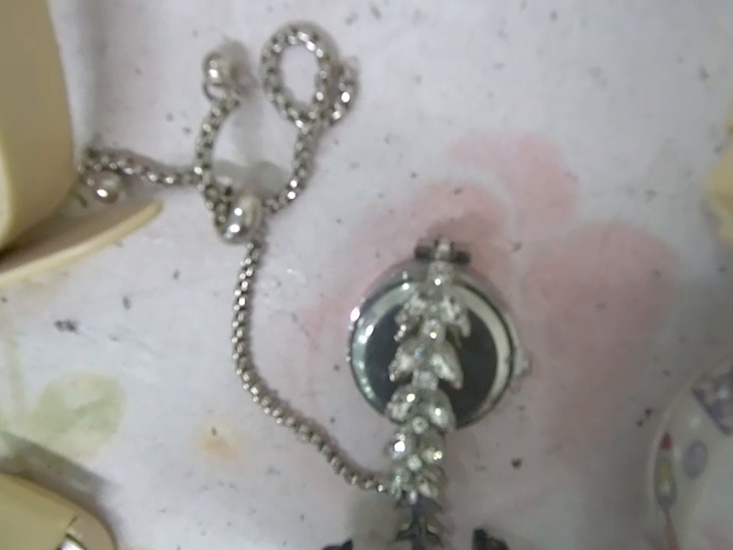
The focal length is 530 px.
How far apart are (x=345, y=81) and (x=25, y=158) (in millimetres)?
42

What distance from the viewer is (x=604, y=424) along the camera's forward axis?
0.282 feet

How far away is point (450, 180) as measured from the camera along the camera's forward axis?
0.077 metres

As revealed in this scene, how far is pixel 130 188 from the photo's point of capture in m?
0.085

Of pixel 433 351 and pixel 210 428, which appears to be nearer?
pixel 433 351

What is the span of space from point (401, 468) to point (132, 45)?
0.229 feet

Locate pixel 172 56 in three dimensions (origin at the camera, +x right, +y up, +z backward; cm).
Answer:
(-2.7, 2.9, -7.8)

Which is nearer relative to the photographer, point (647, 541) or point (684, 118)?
point (684, 118)

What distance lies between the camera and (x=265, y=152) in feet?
0.263

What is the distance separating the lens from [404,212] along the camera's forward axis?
8.0cm

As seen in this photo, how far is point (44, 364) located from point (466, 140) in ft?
0.271

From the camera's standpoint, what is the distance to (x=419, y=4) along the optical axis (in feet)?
0.230

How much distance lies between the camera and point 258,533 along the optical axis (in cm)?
10.5

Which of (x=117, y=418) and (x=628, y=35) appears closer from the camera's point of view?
(x=628, y=35)

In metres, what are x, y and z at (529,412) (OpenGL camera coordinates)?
(0.028, -0.022, -0.087)

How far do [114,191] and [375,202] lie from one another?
0.039m

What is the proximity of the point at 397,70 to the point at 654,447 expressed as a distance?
71mm

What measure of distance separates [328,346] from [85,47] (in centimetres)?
5.5

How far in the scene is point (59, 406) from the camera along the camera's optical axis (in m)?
0.102

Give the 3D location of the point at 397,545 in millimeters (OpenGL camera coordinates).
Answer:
(6, -48, -101)

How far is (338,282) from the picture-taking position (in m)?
0.085
